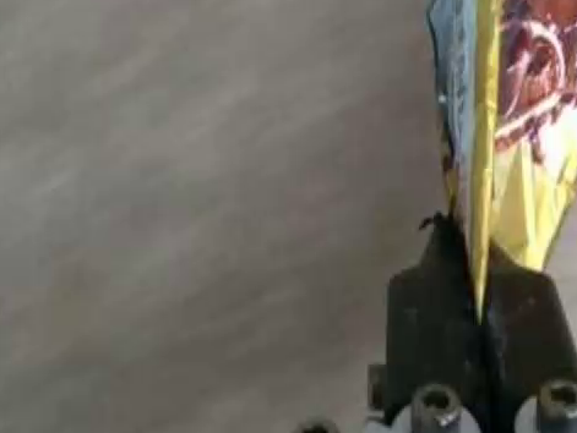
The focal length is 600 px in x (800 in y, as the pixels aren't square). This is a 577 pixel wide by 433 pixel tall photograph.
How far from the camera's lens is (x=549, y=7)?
0.126m

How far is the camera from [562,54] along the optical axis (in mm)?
127

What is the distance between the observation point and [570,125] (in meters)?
0.129

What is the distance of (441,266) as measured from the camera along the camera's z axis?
0.403 feet

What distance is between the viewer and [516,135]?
124mm

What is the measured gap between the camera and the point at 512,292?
0.112 m
